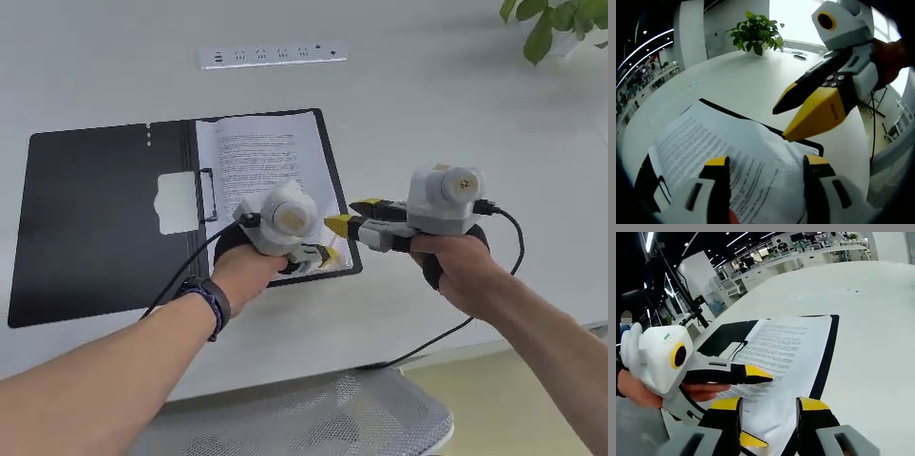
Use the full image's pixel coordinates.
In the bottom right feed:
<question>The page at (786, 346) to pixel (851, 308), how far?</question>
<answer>194 millimetres</answer>
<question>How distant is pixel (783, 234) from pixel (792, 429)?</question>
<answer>6459 millimetres</answer>
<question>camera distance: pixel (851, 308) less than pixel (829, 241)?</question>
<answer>yes</answer>
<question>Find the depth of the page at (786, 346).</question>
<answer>253 millimetres</answer>
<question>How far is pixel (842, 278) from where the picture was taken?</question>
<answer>426 millimetres</answer>
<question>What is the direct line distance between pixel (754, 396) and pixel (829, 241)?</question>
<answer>4806 millimetres</answer>
